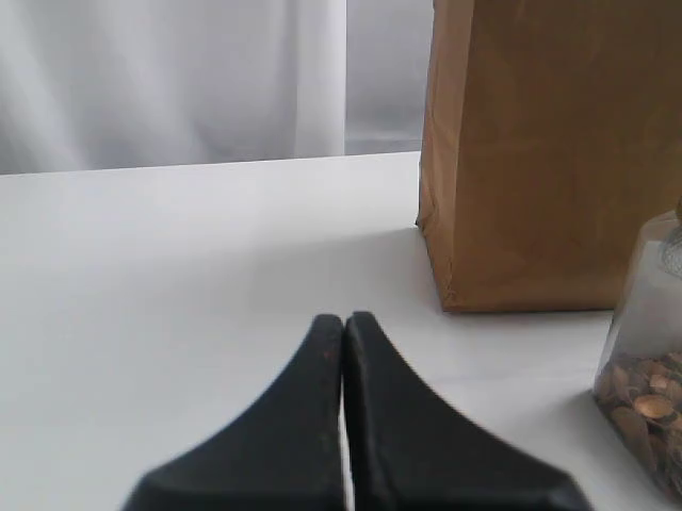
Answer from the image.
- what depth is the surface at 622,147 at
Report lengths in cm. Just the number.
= 32.4
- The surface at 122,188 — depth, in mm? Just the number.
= 596
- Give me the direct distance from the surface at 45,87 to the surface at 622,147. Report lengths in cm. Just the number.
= 62.7
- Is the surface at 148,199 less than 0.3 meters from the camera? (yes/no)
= no
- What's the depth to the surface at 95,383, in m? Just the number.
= 0.355
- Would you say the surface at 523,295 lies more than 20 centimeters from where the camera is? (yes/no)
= yes
